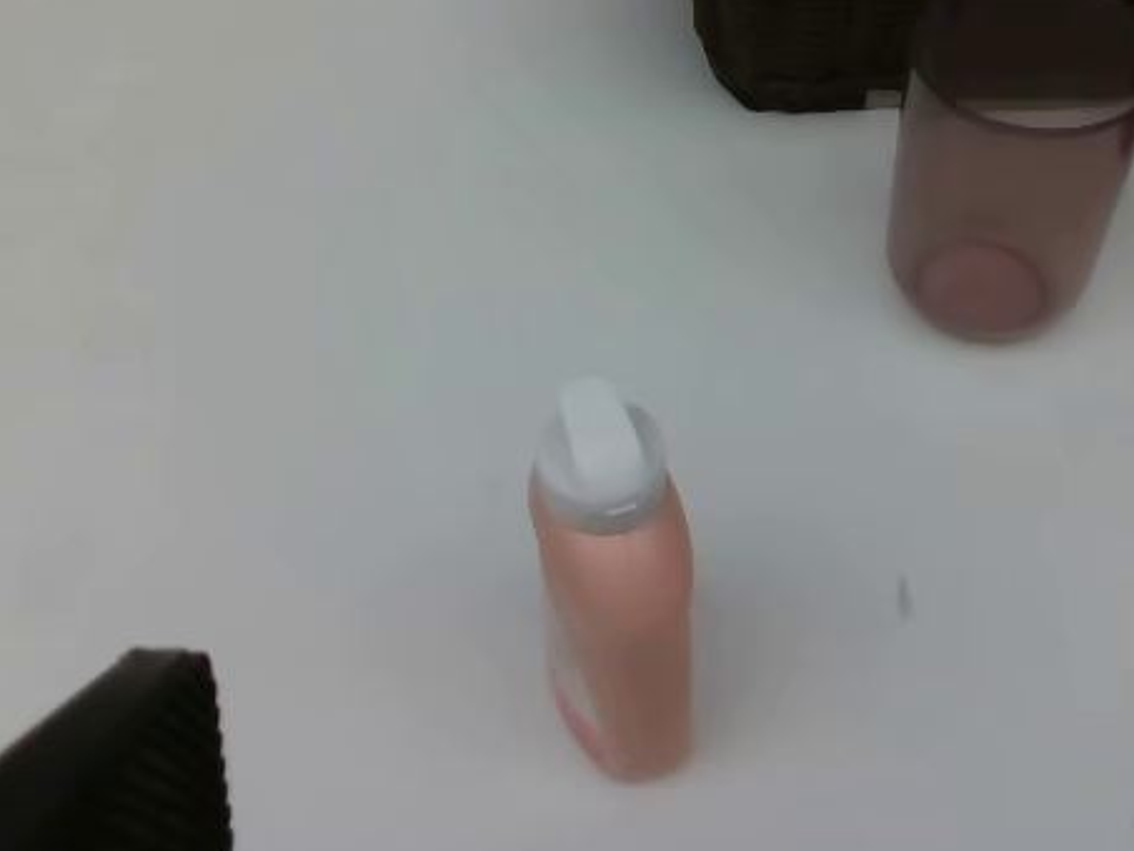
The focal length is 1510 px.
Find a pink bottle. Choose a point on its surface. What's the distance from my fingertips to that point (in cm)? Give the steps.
Where the fingertips would meet: pixel (691, 686), depth ≈ 12.4 cm
Pink bottle: pixel (617, 594), depth ≈ 31.9 cm
Ahead = object depth - fingertip depth = 31.9 - 12.4 = 19.5 cm
Right of the fingertips ≈ -1.0 cm
Down from the fingertips ≈ 2.8 cm
Total distance = sqrt(ahead^2 + right^2 + down^2) = sqrt(19.5^2 + (-1.0)^2 + 2.8^2) = 19.7 cm
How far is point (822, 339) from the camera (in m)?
0.475
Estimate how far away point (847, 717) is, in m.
0.393
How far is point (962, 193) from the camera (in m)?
0.425
